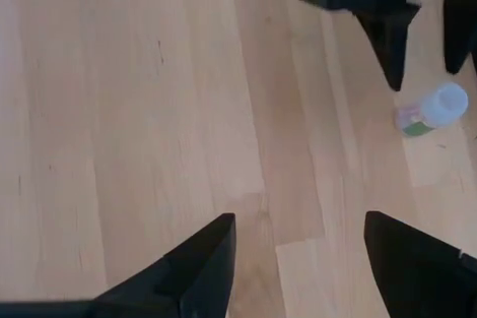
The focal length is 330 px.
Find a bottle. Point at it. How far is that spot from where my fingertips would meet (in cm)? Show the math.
Where the fingertips would meet: at (305, 231), depth ≈ 10.9 cm
Bottle: at (441, 108), depth ≈ 26.9 cm
Forward = object depth − fingertip depth = 26.9 − 10.9 = 16.0 cm
Right of the fingertips ≈ 12.8 cm
Down from the fingertips ≈ -7.4 cm
Straight-line distance = √(forward² + right² + down²) = √(16.0² + 12.8² + (-7.4)²) = 21.8 cm
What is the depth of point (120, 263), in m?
0.272
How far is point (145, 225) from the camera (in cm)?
27.9
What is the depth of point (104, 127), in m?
0.285
